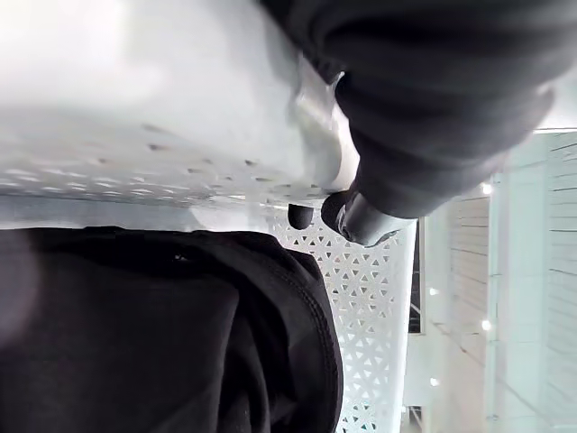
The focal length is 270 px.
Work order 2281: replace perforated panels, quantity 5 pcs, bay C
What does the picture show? A close view of black fabric beside white perforated panels, with a dark ribbed object above and a bright, glassy interior at the right.
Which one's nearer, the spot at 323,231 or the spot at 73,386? spot at 73,386
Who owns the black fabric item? The photo can't tell us who owns it.
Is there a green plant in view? No, there isn't.
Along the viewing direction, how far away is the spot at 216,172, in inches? 3.4
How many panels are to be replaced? 5 pcs
